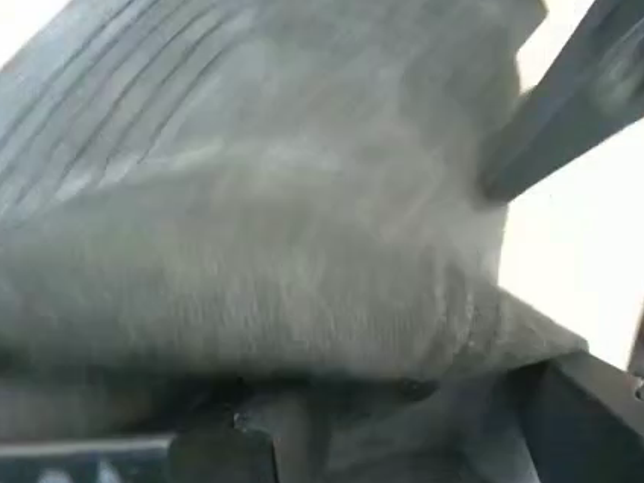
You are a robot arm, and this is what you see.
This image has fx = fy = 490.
Input: Taking 7 cm as the threshold, is pixel x=512, y=378 beyond it from the camera?
Output: yes
Input: I need to know: is pixel x=242, y=429 over 9.1 cm from the camera?
Output: no
Input: What's farther from the viewpoint: pixel x=287, y=451 or pixel x=327, y=397? Tell me briefly.
Output: Pixel x=327, y=397, it's more distant.
Input: Is it more than 20 cm from the camera to pixel x=9, y=14?
Output: no
Input: Depth estimate for pixel x=556, y=129, please. Tell me briefly.
Output: Approximately 11.3 cm.
Input: Report the point-to-point distance between pixel x=512, y=378 and pixel x=287, y=451. Tell me briefly.
Output: I get 5.3 cm.
